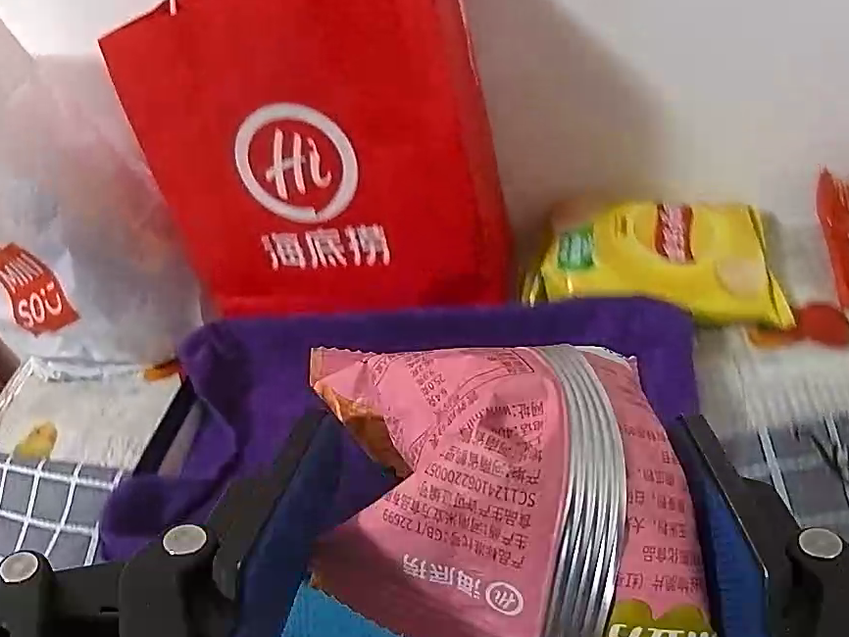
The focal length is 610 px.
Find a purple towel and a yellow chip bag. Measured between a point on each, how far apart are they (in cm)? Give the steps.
Purple towel: at (248, 370), depth ≈ 42.2 cm
Yellow chip bag: at (700, 260), depth ≈ 41.5 cm
Difference in the image plane ≈ 34.2 cm
Depth difference = 42.2 - 41.5 = 0.7 cm
Distance = sqrt(difference in the image plane^2 + depth difference^2) = sqrt(34.2^2 + 0.7^2) = 34.2 cm
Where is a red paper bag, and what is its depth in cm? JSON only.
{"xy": [303, 105], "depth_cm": 33.5}
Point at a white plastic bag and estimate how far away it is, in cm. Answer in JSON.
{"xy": [52, 229], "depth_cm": 35.1}
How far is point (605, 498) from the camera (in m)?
0.089
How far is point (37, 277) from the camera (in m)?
0.382
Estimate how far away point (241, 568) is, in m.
0.067
